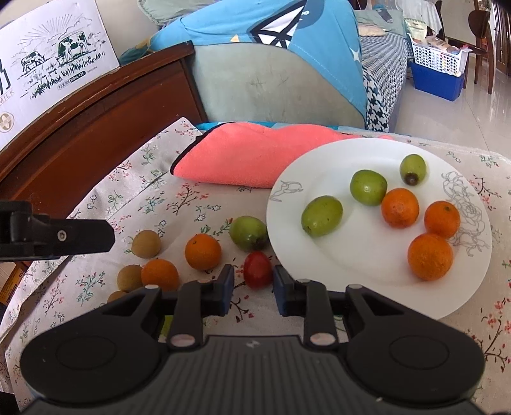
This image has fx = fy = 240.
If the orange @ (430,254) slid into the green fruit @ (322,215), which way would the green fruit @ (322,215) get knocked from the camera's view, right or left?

Left.

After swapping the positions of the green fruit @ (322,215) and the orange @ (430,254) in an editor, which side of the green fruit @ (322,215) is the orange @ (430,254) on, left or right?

Left.

